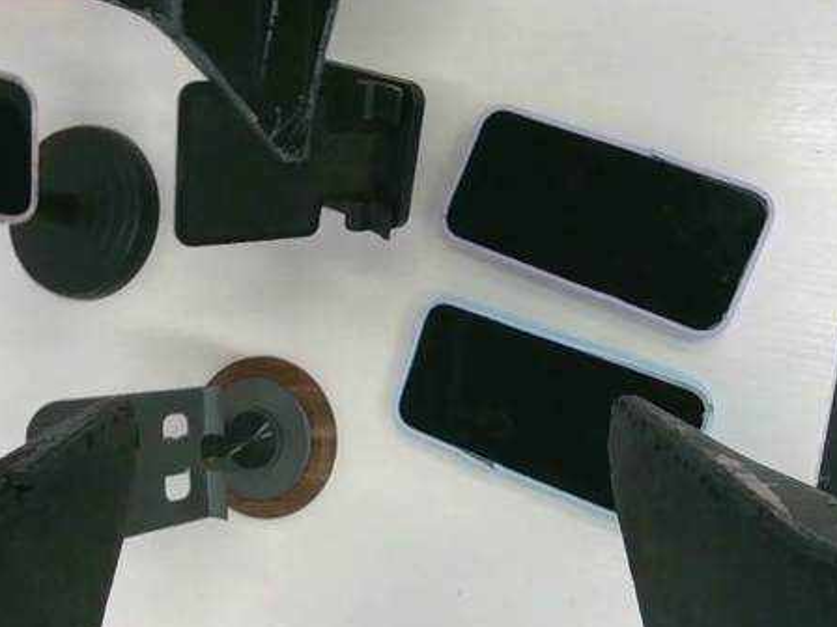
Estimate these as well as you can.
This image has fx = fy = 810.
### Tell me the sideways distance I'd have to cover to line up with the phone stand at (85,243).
Looks like 7 in left.

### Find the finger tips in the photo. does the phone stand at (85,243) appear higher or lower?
In the photo, the phone stand at (85,243) appears higher than the finger tips.

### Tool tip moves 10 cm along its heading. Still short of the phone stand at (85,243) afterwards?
Yes

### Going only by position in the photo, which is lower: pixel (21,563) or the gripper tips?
In the photo, pixel (21,563) appears lower than the gripper tips.

